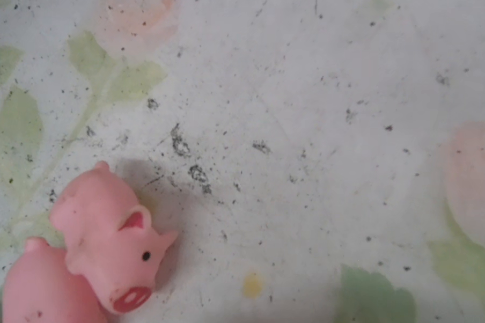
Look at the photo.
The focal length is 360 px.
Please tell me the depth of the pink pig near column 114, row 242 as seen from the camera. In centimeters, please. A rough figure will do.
11 centimeters.
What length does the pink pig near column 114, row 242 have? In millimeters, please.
42 millimeters.
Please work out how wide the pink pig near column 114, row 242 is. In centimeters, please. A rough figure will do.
3 centimeters.
